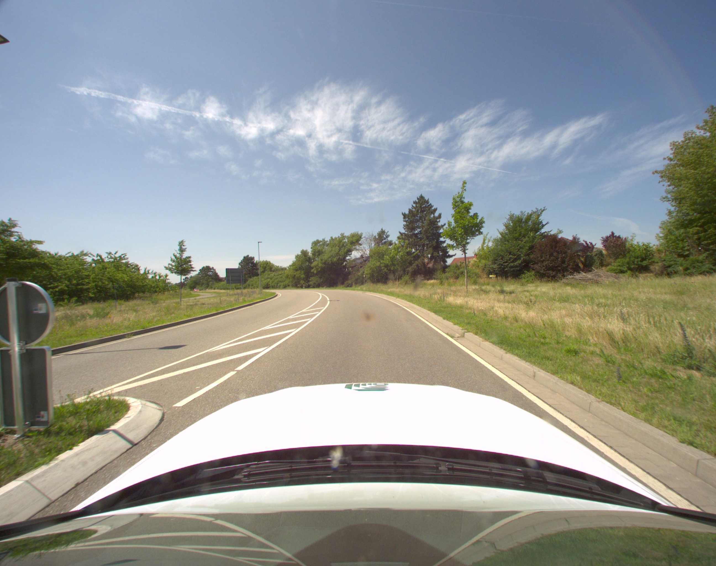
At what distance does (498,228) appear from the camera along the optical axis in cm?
3424

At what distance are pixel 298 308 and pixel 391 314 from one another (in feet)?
20.9

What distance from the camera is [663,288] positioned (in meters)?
11.3

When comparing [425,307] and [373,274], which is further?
[373,274]

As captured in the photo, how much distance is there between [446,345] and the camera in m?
6.09

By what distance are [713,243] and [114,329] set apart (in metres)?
37.4

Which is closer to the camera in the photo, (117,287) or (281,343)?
(281,343)

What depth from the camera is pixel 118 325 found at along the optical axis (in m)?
10.4

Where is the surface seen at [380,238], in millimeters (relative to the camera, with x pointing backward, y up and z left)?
(-56592, 8978, -3668)

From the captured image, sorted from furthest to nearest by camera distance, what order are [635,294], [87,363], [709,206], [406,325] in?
[709,206] > [635,294] > [406,325] > [87,363]

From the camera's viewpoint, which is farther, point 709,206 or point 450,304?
point 709,206

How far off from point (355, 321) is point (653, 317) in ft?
25.4

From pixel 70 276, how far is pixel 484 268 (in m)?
49.7

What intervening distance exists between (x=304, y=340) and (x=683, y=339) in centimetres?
695

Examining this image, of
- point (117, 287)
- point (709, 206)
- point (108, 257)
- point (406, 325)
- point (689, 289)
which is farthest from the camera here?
point (108, 257)

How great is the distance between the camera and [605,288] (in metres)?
13.4

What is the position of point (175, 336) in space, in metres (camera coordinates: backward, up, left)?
(-8.60, -1.74, 6.03)

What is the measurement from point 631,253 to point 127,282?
56.4 meters

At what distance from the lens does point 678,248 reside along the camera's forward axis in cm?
2306

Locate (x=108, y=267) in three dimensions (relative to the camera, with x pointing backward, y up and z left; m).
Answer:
(-34.76, 1.72, 32.98)

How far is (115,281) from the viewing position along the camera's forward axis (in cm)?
3442

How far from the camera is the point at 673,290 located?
10.4 m

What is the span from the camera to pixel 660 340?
4359 millimetres
